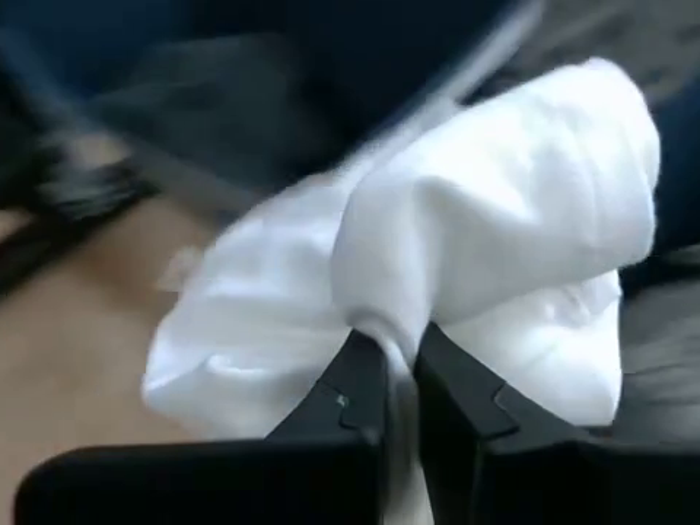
Operator: Which is closer to where the photo was taken from, the spot at (111, 308) or the spot at (336, 375)? Answer in a sentence.
Robot: Pretty sure it's the spot at (336, 375).
Operator: Where along the depth axis is the spot at (35, 231), counting from the camera? Tell me briefly.
Robot: Approximately 59.6 cm.
Operator: Find the real distance, not the image one, between the spot at (51, 260) and the spot at (336, 375). Tell me briefly.
Robot: 62.6 cm
Operator: How far back from the lens is the spot at (25, 327)? Answer in a sentence.
Robot: It's 53.9 cm away.
Operator: Determine whether the spot at (66, 410) is positioned farther from the camera than the spot at (51, 260). Reply YES or NO.
Robot: NO
Operator: does the camera sit more than 100 cm from the spot at (5, 362)
Reply YES or NO.
Robot: NO
